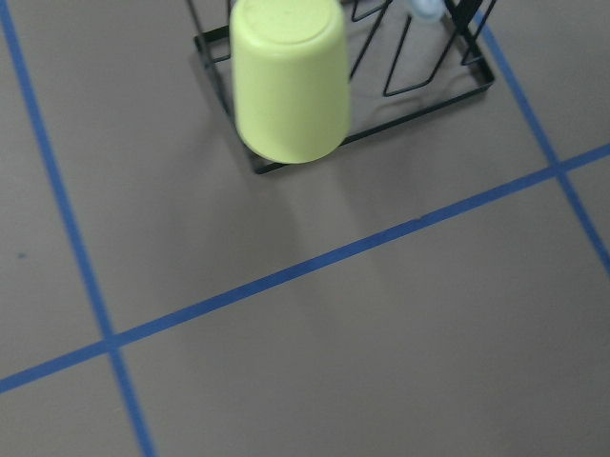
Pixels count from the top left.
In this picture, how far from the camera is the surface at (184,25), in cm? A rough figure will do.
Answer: 40 cm
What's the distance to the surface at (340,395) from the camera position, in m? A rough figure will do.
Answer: 0.35 m
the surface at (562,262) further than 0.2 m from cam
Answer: yes
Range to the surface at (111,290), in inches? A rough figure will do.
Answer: 14 in
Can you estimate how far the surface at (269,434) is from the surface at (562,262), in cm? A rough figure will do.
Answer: 28 cm
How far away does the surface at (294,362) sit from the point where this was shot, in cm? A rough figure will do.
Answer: 35 cm
